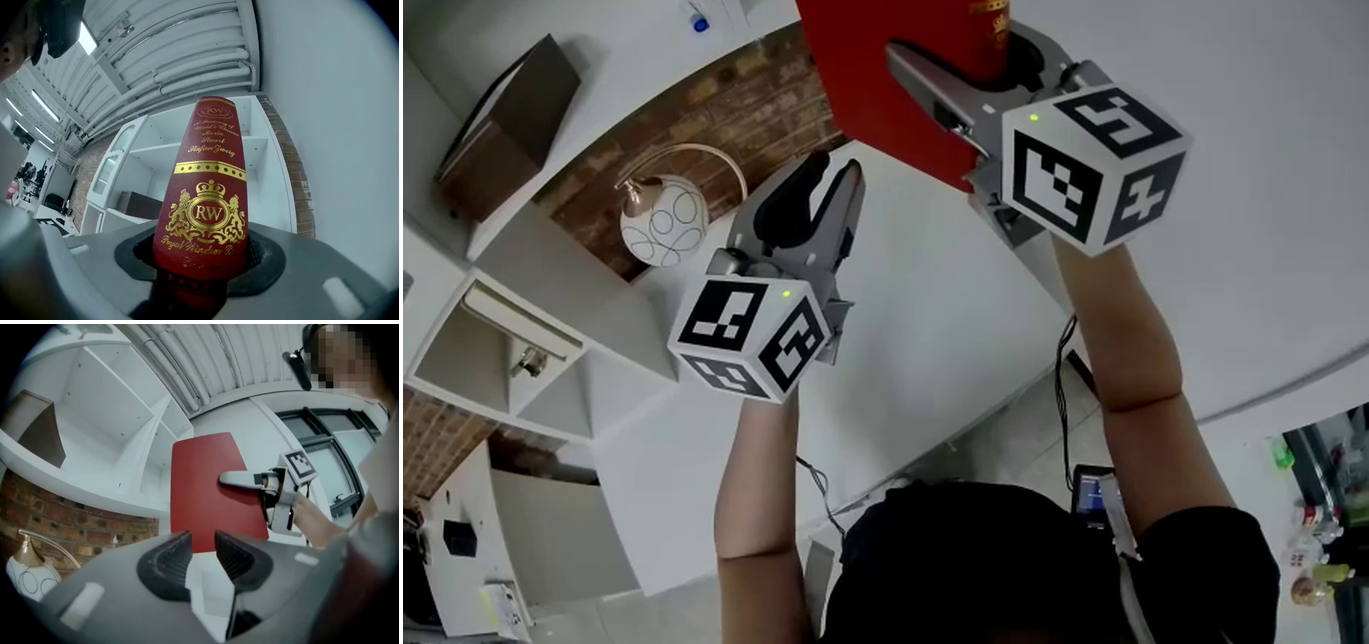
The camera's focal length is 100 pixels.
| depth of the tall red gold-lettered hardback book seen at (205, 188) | 74 mm. |
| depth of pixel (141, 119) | 678 mm. |
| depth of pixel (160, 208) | 468 mm. |
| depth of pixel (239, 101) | 529 mm. |
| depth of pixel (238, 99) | 522 mm. |
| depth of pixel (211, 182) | 76 mm. |
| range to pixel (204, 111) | 120 mm. |
